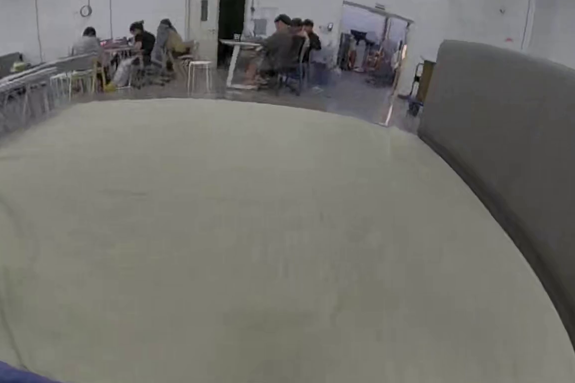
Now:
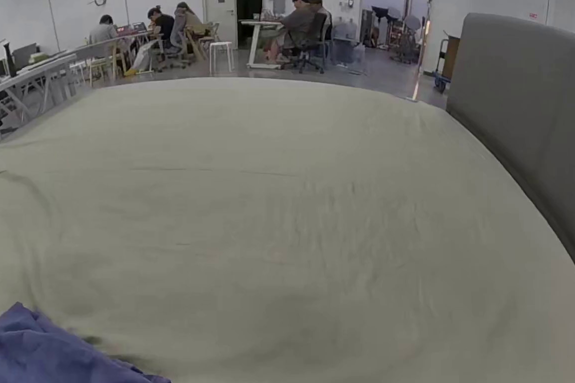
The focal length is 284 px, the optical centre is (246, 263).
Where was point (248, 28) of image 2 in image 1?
[228, 48]
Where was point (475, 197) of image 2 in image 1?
[444, 221]
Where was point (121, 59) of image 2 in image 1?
[101, 72]
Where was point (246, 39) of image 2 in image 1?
[226, 59]
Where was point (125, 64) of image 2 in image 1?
[105, 78]
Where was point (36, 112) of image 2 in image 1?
[14, 124]
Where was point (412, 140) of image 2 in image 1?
[383, 165]
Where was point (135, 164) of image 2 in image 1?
[109, 185]
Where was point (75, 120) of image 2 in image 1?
[52, 136]
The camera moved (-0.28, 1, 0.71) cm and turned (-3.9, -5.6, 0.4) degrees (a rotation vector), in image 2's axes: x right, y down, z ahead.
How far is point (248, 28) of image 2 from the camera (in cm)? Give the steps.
In image 1: (228, 48)
Lens distortion: too large to triangulate
Depth by eye ~ 522.1 cm
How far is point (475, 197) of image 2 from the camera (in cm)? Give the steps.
In image 1: (444, 221)
Lens distortion: too large to triangulate
Depth by eye ~ 48.7 cm
